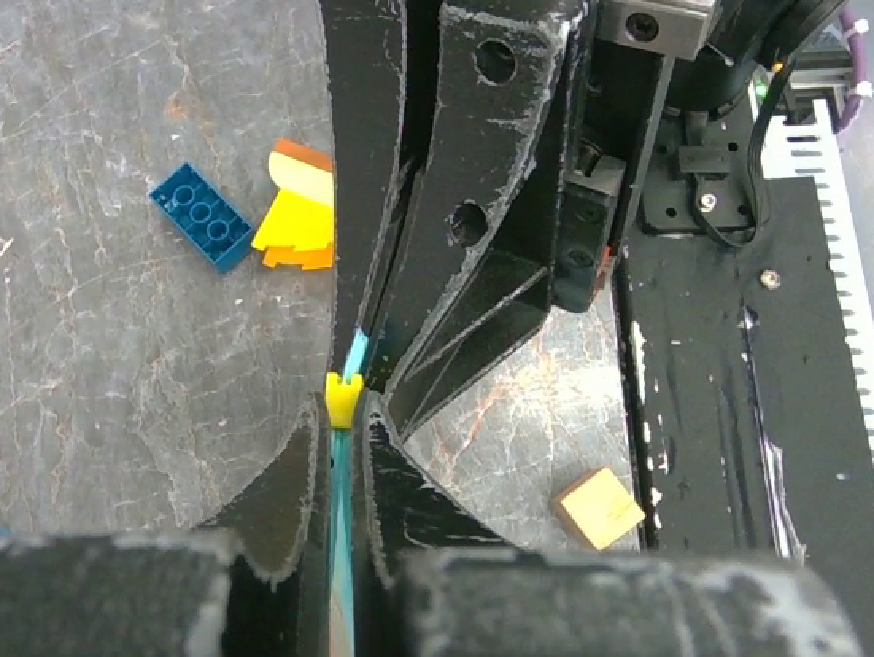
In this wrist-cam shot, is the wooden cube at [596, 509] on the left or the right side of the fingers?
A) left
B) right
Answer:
B
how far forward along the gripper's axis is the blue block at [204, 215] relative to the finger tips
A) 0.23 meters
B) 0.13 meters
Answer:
A
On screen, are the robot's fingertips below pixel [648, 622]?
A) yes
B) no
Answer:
B
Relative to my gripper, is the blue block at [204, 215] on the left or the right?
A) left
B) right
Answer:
A
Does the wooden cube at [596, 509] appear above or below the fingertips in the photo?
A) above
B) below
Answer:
B
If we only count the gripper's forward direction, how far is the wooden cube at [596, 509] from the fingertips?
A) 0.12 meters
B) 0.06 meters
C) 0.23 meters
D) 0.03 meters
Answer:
B
